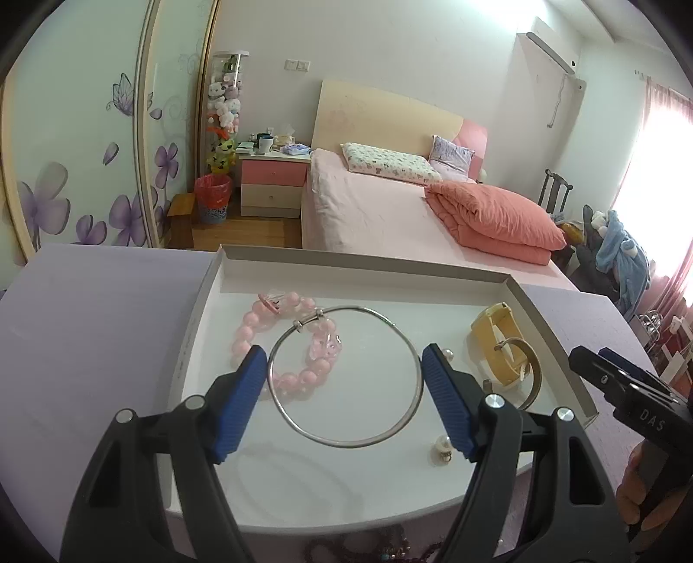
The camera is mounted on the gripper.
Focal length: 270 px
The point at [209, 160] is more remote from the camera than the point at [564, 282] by 453 mm.
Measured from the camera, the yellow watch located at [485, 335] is 212 mm away.
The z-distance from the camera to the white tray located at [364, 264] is 249 mm.
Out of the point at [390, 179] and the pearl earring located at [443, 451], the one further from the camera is the point at [390, 179].
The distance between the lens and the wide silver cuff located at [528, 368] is 188 mm.
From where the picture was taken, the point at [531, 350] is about 192 mm away.
